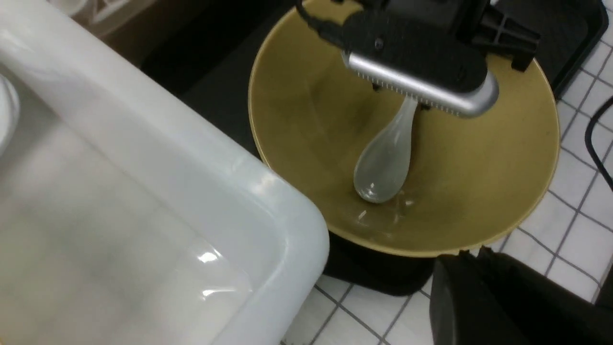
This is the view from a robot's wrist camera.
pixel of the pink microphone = not in the image
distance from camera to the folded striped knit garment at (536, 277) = not in view
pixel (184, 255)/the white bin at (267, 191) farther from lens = pixel (184, 255)
